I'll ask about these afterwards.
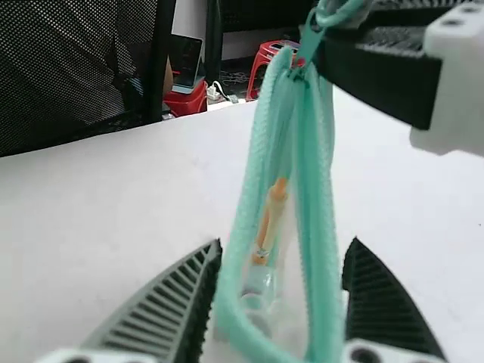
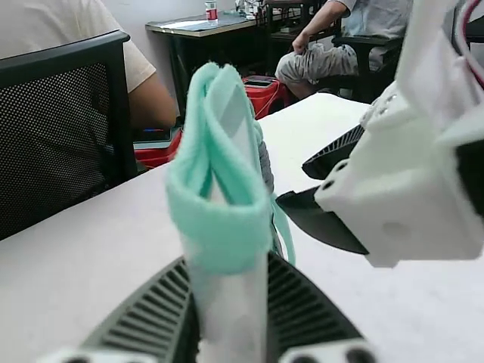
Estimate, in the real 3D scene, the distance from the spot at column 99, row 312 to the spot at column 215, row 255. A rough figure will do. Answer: ~26cm
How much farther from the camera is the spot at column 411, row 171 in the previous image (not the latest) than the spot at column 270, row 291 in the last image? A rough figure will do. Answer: 40cm
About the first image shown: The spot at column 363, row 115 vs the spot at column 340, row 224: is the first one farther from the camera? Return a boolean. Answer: true
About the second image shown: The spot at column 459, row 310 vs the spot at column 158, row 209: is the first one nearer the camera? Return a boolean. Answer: true
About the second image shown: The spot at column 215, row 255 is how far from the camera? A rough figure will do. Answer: ~9cm
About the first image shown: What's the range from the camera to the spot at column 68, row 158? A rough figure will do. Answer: ~44cm
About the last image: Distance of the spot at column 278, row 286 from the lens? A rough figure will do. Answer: ~10cm
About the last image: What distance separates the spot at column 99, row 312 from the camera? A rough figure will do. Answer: ~30cm
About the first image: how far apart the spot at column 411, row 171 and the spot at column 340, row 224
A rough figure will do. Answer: ~18cm
